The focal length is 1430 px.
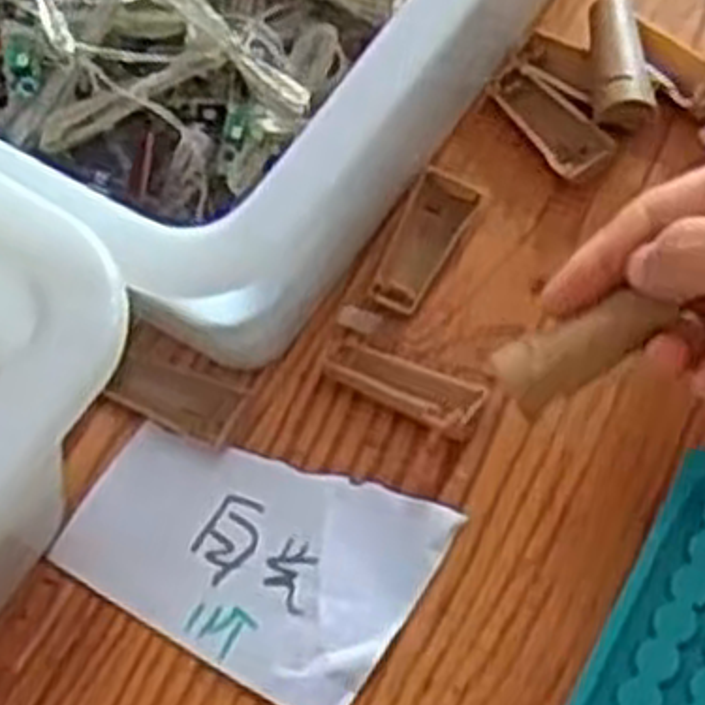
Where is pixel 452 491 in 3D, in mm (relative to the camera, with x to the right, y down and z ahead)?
(30, 41, 424)

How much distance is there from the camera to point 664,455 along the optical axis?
42.3 cm

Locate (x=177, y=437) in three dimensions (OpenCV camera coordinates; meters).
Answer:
(-0.052, 0.025, 0.435)

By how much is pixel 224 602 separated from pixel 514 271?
0.447 ft

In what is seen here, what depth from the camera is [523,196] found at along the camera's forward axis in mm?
465

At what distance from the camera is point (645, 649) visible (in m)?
0.385

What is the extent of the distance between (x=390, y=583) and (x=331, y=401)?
0.203 feet

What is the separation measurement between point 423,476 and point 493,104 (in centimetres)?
13.5

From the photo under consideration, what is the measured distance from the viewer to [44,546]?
0.422m

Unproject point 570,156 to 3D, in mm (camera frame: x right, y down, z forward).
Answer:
(72, -65, 465)

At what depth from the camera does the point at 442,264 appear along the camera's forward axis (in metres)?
0.452

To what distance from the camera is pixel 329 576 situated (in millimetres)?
413

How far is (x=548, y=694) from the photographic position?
397mm

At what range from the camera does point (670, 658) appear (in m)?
0.383

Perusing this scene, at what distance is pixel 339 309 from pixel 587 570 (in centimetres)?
11.3

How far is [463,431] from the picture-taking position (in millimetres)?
422

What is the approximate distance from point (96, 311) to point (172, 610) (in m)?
0.122
